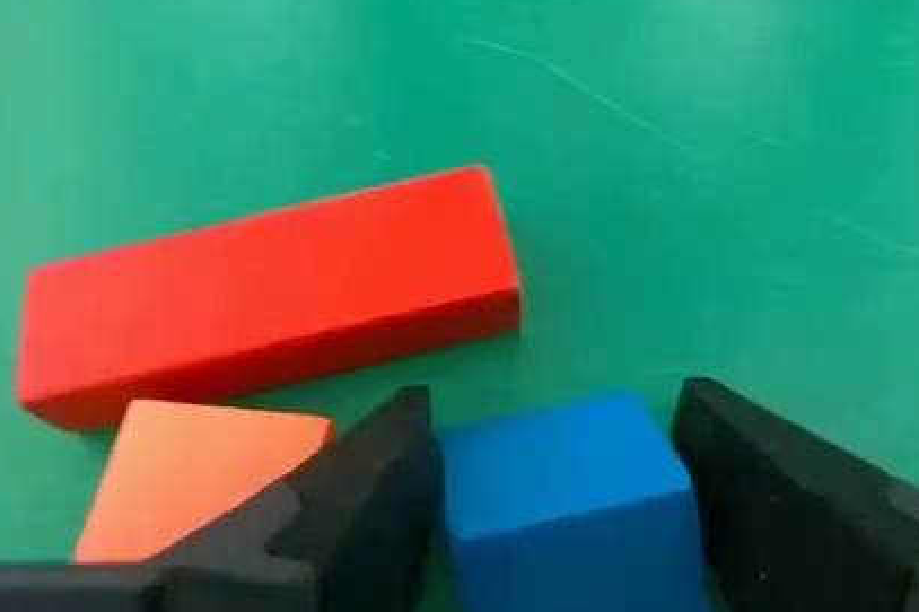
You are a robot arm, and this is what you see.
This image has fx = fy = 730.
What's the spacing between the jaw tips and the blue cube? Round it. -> 2 cm
